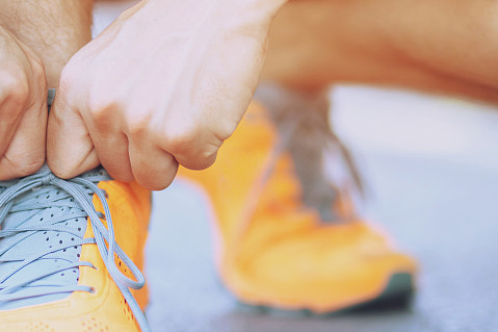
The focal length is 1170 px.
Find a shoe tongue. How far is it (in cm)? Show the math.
Pixel: (38, 244)
Endpoints: (21, 307), (58, 188)
Size in the image = sqrt((58 - 21)^2 + (307 - 188)^2) = 125 px
Real size: about 6.6 cm
Depth = focal length * real size / size in the image = 1170 * 6.6 / 125 = 61.8 cm
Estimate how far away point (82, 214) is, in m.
0.631
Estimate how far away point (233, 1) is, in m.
0.597
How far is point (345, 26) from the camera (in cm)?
78.8
